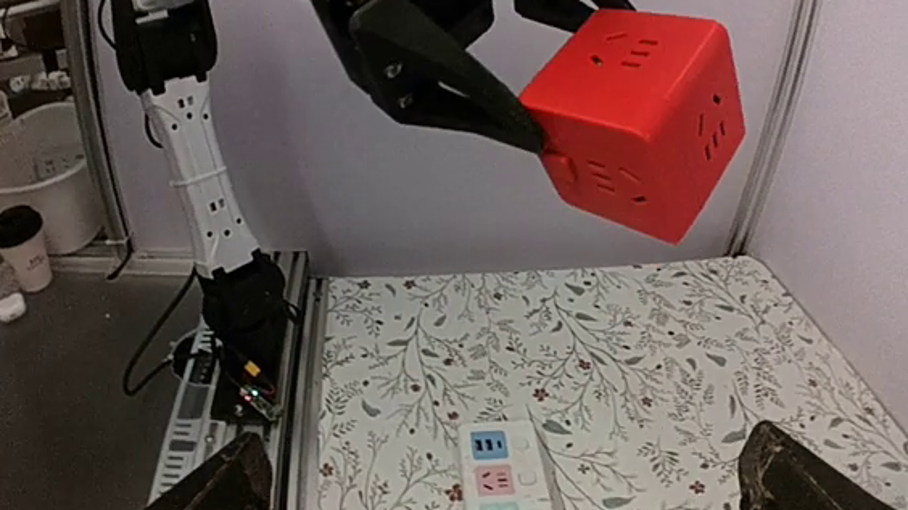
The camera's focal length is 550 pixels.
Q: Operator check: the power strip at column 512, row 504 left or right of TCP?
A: right
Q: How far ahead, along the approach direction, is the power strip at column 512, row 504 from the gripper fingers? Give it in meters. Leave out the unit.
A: 0.214
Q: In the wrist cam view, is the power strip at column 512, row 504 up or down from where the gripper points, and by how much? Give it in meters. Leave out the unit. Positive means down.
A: 0.358
